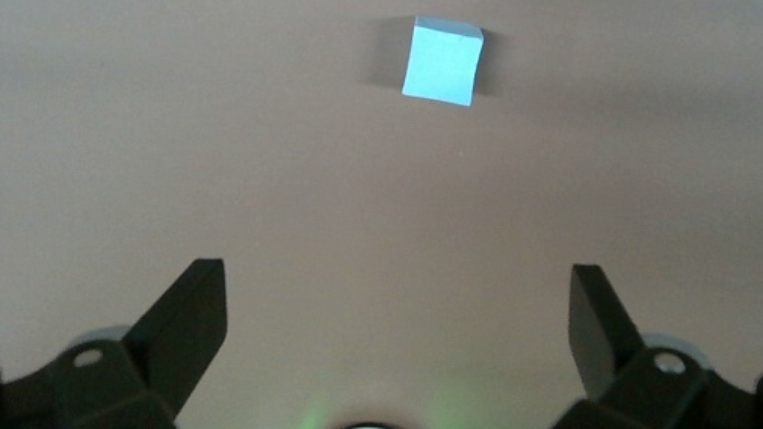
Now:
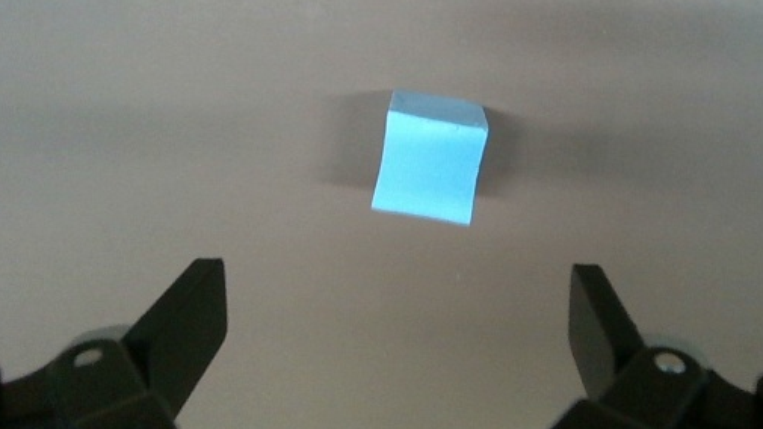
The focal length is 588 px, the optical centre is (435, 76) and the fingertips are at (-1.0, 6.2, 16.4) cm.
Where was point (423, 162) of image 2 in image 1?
[437, 63]
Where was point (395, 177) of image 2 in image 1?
[417, 73]
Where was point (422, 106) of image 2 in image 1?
[437, 25]
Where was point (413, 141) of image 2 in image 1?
[431, 46]
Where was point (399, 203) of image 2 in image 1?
[420, 91]
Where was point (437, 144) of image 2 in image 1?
[448, 50]
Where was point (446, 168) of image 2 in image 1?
[453, 66]
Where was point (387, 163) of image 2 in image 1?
[412, 65]
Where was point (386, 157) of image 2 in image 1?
[411, 61]
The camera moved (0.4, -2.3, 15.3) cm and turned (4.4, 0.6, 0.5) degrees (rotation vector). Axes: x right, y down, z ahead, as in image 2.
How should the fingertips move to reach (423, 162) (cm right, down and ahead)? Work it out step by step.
Same point in image 1: (437, 63)
Lens distortion: small
Without the rotation = (437, 63) rotated by (-4.4, -0.6, -0.5) degrees = (431, 108)
Shift in y = 108 - 162 = -54 px
Pixels from centre = 108 - 76 = 32 px
Depth = (focal length * move down - pixels from centre * move ahead) / shift = (588 * (-2.3) - 32 * 15.3) / (-54) = (-1352.4 - 489.6) / (-54) = -1842 / (-54) = 34.1 cm
Right of the camera = (x - centre x) * depth / focal length = (423 - 435) * 34.1 / 588 = -0.7 cm
Down from the camera = (y - centre y) * depth / focal length = (162 - 76) * 34.1 / 588 = 5.0 cm
Offset = (right, down, depth) - fingertips = (-0.7, 5.0, 34.1) - (-1.0, 6.2, 16.4) = (0.3, -1.2, 17.7) cm
Would closing now pinch that exact spot? no
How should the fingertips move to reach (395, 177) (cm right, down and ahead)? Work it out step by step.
Same point in image 1: (417, 73)
Lens distortion: small
Without the rotation = (417, 73) rotated by (-4.4, -0.6, -0.5) degrees = (411, 118)
Shift in y = 118 - 177 = -59 px
Pixels from centre = 118 - 76 = 42 px
Depth = (focal length * move down - pixels from centre * move ahead) / shift = (588 * (-2.3) - 42 * 15.3) / (-59) = (-1352.4 - 642.6) / (-59) = -1995 / (-59) = 33.8 cm
Right of the camera = (x - centre x) * depth / focal length = (395 - 435) * 33.8 / 588 = -2.3 cm
Down from the camera = (y - centre y) * depth / focal length = (177 - 76) * 33.8 / 588 = 5.8 cm
Offset = (right, down, depth) - fingertips = (-2.3, 5.8, 33.8) - (-1.0, 6.2, 16.4) = (-1.3, -0.4, 17.4) cm
Would closing now pinch that exact spot? no
